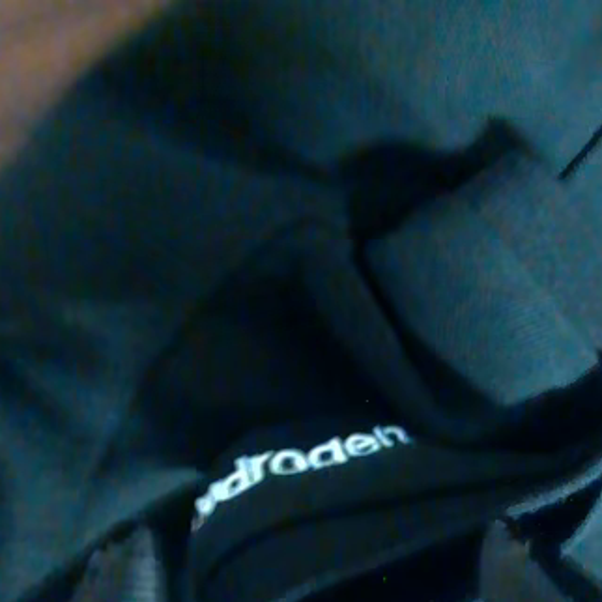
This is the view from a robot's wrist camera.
How far does the logo sit to either side of the jaws in millimetres? Format: JSON Positive means left.
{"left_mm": 5}

Find the distance between the logo and the camera. Measure in millimetres. Format: JSON
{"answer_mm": 108}

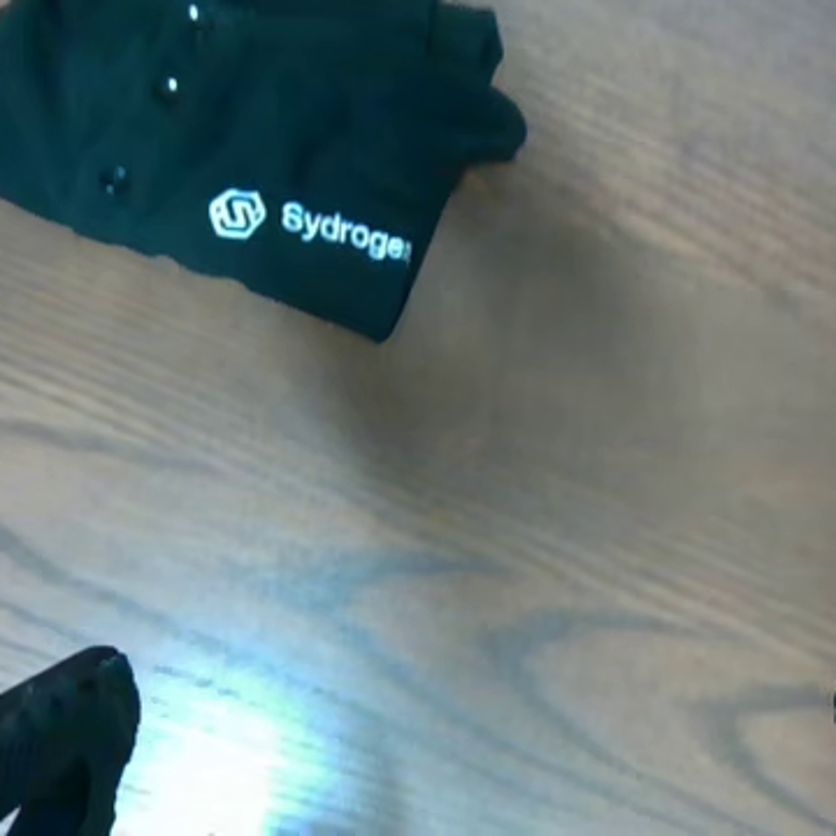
How far does the fabric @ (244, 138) sit to either side of the jaws in millimetres? Format: JSON Use signs: + is left.
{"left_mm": 108}

Find the distance between the logo @ (235, 210) and the camera. Measure in millimetres. Format: JSON
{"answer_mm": 322}

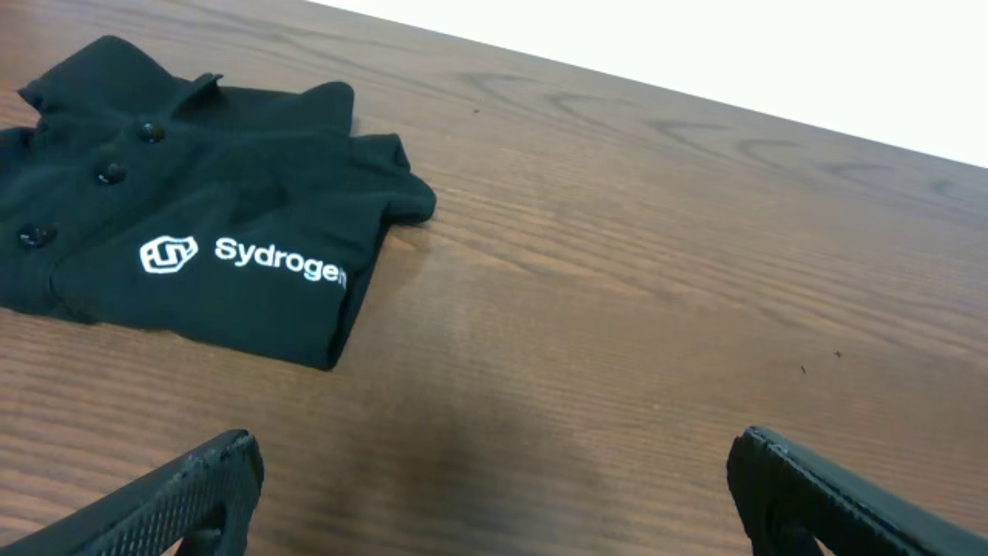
How far does the fabric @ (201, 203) sit to either side of the jaws in millimetres? Format: JSON Positive means left.
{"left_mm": 146}

Find the distance between the fabric and the camera. Measure in millimetres. Format: JSON
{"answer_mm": 245}

